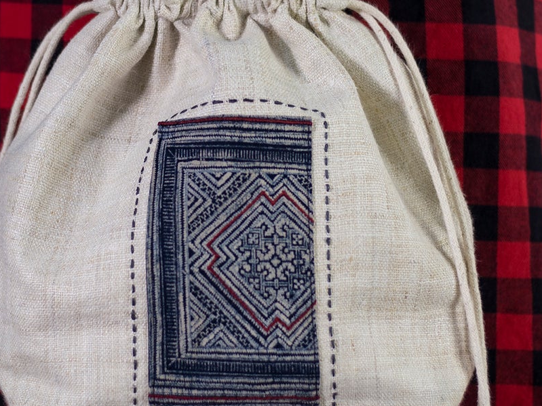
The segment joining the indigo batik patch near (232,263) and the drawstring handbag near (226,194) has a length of 0.03 metres.
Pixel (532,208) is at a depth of 0.74 metres.
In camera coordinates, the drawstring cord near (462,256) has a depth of 0.66 metres.
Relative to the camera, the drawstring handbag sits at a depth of 0.64 metres.
